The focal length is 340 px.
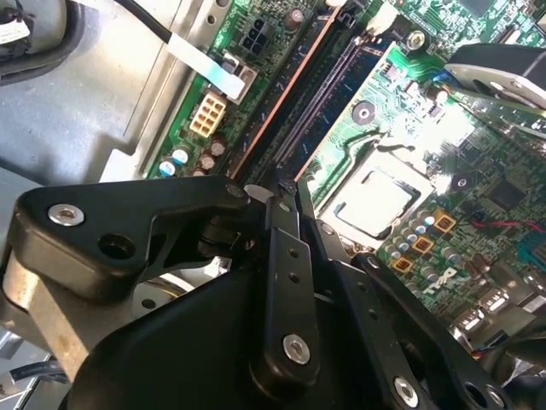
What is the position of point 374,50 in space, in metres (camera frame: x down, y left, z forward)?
(-0.067, -0.044, 0.146)

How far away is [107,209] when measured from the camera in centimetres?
7.7

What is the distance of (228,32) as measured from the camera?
0.497ft

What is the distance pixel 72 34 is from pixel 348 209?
165mm

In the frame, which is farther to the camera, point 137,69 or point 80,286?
point 137,69

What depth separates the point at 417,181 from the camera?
0.189 m

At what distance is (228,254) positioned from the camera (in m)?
0.110

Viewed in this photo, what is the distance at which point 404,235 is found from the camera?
8.12 inches

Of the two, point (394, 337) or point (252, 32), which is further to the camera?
point (252, 32)

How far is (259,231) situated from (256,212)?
0.010 meters

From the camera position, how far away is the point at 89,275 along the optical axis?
63 millimetres

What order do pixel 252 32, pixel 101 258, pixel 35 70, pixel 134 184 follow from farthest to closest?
1. pixel 35 70
2. pixel 252 32
3. pixel 134 184
4. pixel 101 258

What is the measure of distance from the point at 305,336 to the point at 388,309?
0.046 m

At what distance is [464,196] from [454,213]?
0.012 m

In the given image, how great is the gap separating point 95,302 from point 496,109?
151 millimetres

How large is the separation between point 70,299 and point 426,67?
17.3 centimetres

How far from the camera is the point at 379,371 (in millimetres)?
66

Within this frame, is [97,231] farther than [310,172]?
No

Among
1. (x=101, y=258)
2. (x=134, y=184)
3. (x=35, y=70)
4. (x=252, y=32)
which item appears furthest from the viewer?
(x=35, y=70)

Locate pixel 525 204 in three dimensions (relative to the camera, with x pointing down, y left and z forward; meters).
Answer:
(0.000, -0.155, 0.205)

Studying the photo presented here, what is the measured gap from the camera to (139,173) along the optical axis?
0.191 meters

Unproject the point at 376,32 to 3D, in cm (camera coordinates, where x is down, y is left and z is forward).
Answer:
(-7.3, -4.4, 14.1)

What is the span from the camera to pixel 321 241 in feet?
0.388
